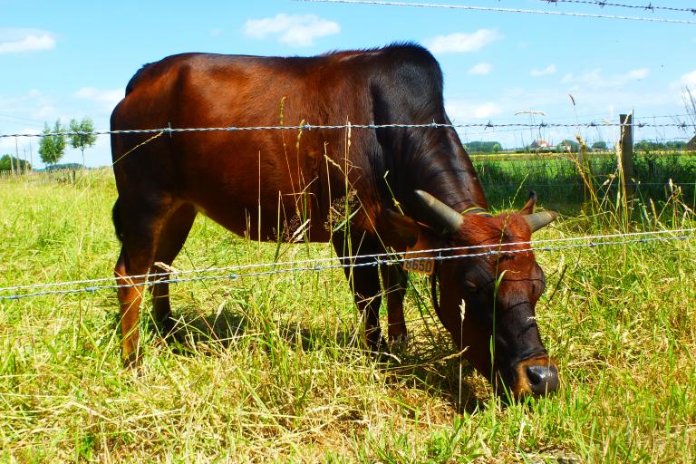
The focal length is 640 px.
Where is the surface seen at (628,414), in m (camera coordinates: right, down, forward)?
(1.24, 0.81, 2.80)

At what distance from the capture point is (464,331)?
3324mm

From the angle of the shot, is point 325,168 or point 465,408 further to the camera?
point 325,168

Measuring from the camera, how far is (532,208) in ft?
12.1

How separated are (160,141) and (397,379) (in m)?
2.27

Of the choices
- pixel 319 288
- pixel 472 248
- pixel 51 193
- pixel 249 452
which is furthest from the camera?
pixel 51 193

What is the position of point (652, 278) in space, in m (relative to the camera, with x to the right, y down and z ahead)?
(2.06, 0.31, 4.29)

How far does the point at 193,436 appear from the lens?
2.72 metres

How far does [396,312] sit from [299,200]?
3.23 ft

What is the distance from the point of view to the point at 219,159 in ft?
14.1

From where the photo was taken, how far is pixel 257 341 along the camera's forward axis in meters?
3.16

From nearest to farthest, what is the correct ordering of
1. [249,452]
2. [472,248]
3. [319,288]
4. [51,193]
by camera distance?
[249,452] < [472,248] < [319,288] < [51,193]

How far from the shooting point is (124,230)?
14.7 ft

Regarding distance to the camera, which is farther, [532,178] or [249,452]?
[532,178]

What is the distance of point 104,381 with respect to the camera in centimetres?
309

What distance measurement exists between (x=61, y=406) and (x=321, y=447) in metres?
1.18

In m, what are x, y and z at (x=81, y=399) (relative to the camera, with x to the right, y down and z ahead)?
(-1.24, 0.78, 2.96)

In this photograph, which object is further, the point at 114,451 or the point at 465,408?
the point at 465,408

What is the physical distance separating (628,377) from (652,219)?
3395 millimetres

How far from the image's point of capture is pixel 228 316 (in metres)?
4.92

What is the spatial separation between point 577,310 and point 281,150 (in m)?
2.13

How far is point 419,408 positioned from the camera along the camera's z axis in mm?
3225

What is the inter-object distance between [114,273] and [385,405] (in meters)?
2.31
